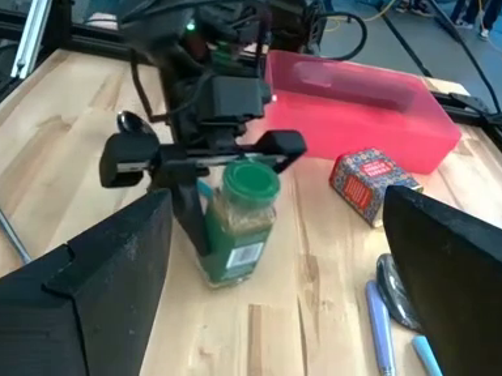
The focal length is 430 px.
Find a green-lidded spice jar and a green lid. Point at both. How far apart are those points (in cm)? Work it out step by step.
Green-lidded spice jar: pixel (239, 210), depth ≈ 31.5 cm
Green lid: pixel (251, 179), depth ≈ 32.6 cm
Gap in the image plane ≈ 2.4 cm
Depth gap = 32.6 - 31.5 = 1.1 cm
Total distance = √(gap in the image plane² + depth gap²) = √(2.4² + 1.1²) = 2.6 cm
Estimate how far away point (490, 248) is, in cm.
7.4
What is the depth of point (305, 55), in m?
0.677
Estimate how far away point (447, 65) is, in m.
3.401
